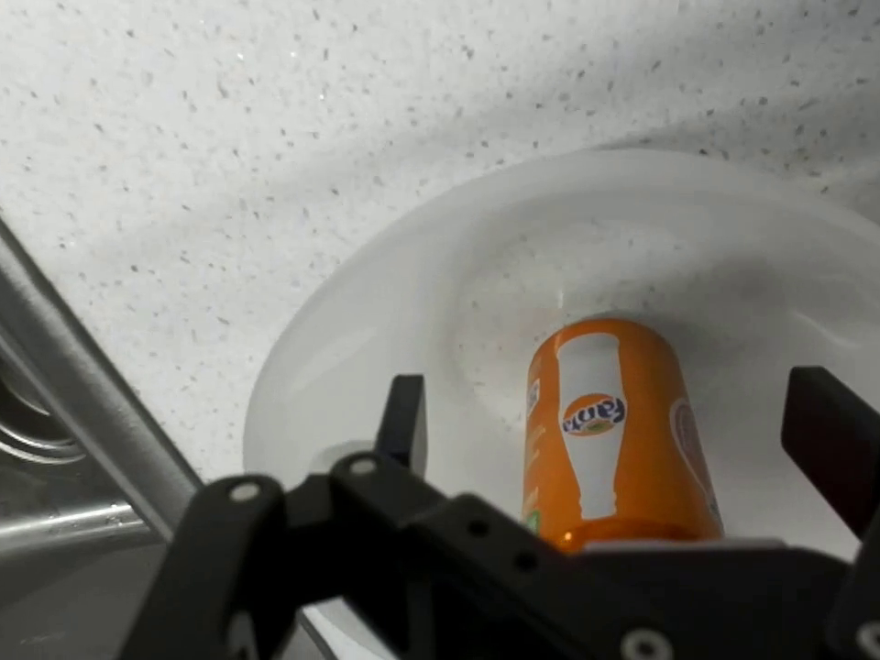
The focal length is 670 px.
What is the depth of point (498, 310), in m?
0.250
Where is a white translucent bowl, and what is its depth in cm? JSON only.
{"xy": [663, 236], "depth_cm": 22.9}
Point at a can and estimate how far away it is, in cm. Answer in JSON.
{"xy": [618, 487], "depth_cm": 17.9}
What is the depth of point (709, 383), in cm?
25.9
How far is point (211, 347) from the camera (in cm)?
27.3
